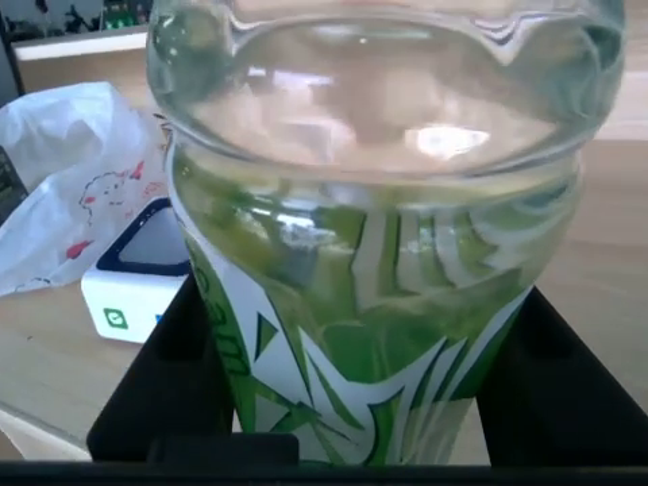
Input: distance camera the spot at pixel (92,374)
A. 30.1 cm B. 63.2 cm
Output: A
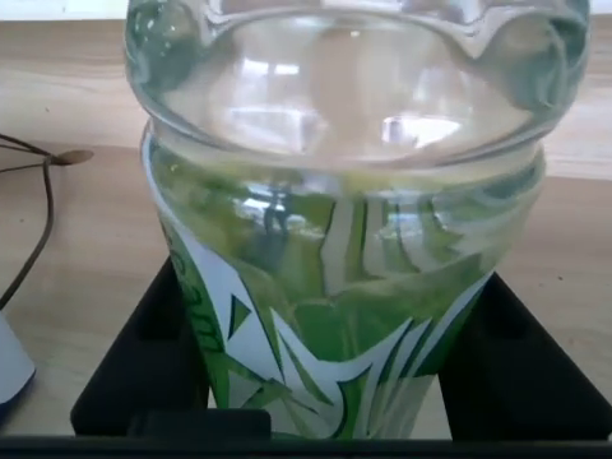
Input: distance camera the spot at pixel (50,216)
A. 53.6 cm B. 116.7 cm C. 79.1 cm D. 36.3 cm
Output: D
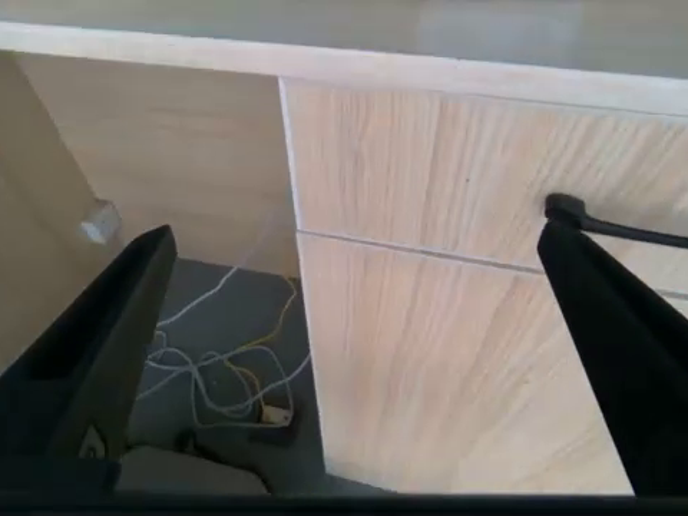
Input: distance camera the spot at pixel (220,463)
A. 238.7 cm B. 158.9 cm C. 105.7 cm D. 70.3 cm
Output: C
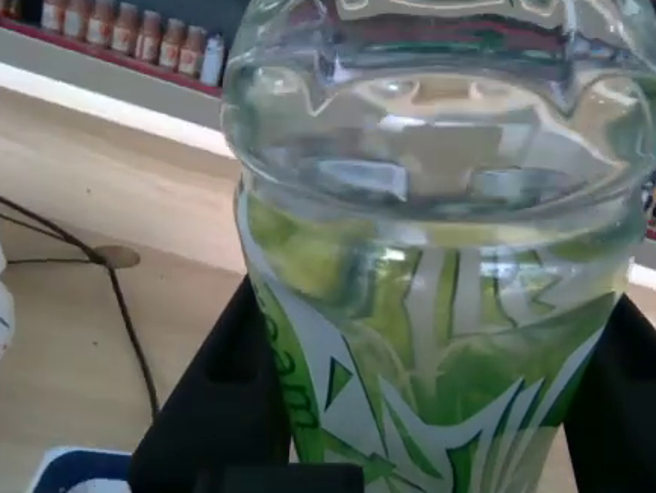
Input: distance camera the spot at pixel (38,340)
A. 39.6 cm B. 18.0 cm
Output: A
